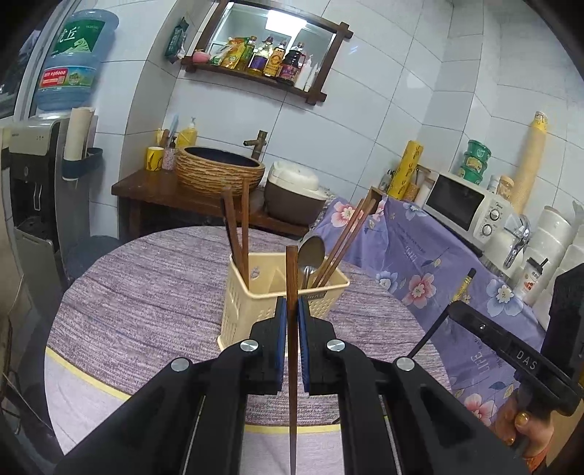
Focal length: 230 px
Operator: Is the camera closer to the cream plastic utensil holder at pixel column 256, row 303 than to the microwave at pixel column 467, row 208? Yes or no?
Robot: yes
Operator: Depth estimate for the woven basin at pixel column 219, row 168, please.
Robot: approx. 71.0 cm
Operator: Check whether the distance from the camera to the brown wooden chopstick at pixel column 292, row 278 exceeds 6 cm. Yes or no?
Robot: yes
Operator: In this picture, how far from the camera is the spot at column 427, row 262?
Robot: approx. 81.5 cm
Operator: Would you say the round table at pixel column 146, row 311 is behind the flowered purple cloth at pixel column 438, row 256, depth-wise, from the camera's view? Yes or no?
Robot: no
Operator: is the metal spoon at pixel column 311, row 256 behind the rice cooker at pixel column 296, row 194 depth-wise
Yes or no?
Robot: no
